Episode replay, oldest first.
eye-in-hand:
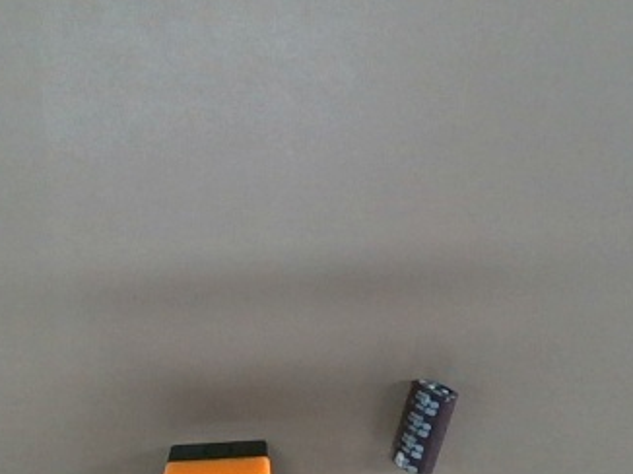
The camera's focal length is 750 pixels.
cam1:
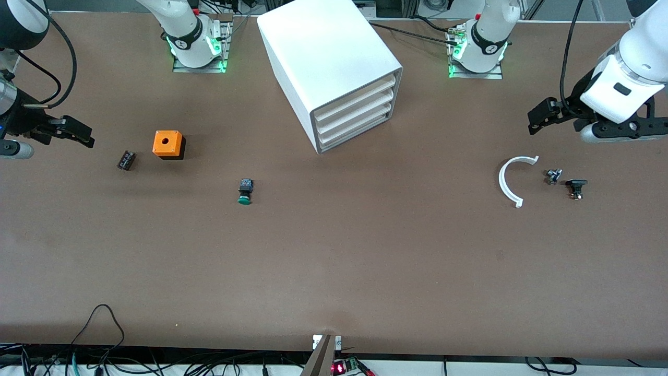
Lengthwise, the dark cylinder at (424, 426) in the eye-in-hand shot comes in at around 67 mm.
